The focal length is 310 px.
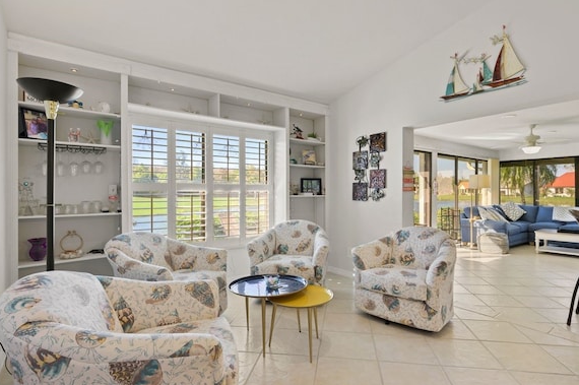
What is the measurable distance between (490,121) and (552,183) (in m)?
4.14

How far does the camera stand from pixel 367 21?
126 inches

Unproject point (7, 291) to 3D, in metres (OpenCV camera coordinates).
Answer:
(-1.10, 0.39, 1.28)

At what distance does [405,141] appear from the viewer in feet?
13.0

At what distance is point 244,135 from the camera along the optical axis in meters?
4.51

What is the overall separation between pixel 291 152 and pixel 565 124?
5.08m

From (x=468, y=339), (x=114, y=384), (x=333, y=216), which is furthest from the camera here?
(x=333, y=216)

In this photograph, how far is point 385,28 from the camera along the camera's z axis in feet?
11.0

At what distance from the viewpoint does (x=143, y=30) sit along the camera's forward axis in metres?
2.95

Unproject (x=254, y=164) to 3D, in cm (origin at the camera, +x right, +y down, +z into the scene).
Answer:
(-50, -41, 462)

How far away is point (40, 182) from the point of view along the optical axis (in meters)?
3.09

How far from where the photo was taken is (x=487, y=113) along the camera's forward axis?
3125 mm

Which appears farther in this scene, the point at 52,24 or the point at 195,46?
the point at 195,46

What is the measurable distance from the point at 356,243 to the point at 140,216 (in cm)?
284

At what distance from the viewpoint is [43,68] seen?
10.4 feet

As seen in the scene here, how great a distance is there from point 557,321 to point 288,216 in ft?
10.6

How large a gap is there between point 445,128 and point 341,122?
238cm

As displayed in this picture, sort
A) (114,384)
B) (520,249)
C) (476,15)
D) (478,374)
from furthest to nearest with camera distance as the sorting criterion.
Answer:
(520,249), (476,15), (478,374), (114,384)

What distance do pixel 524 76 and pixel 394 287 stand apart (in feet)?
7.45

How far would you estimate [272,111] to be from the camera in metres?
4.84

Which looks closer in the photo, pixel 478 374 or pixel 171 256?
pixel 478 374

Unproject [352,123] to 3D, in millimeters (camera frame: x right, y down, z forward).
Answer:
(949, -1022, 4644)

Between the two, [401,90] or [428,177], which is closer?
[401,90]
